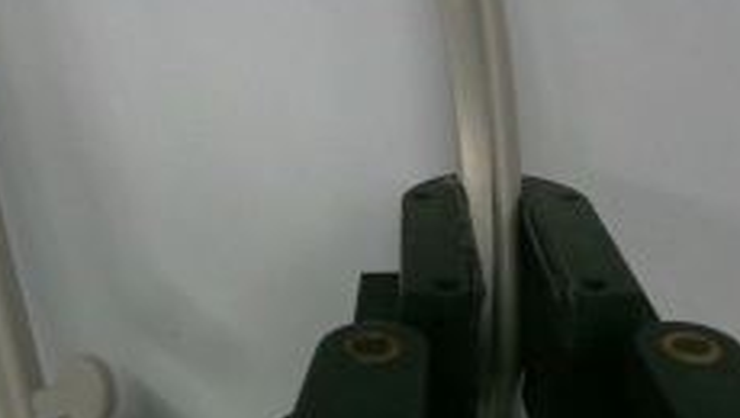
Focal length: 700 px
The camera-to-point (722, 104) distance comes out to 106 mm.
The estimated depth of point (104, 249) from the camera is 116 mm.
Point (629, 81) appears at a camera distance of 109 mm.
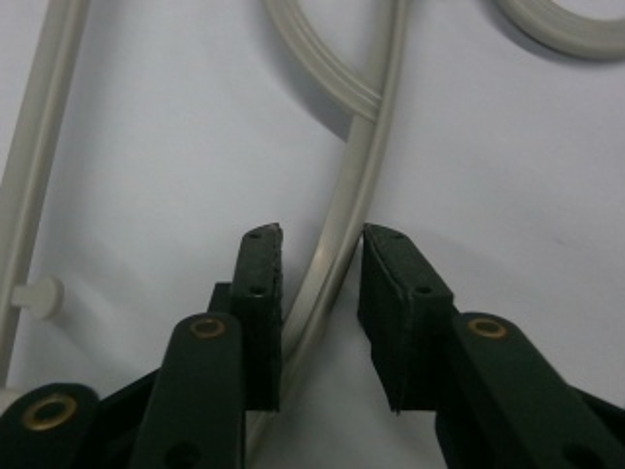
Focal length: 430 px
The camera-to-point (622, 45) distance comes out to 126 mm.
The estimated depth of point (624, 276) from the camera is 111 mm.
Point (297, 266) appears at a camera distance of 95 mm.
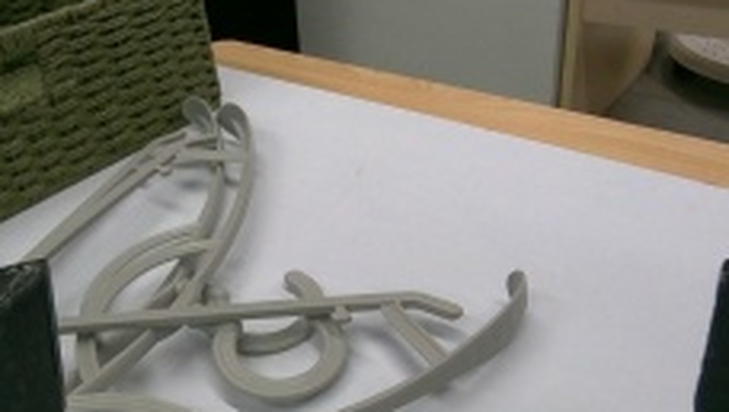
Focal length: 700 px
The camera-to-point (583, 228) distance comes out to 411 mm.
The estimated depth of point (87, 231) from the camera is 445 mm.
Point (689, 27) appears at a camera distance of 1415 mm.
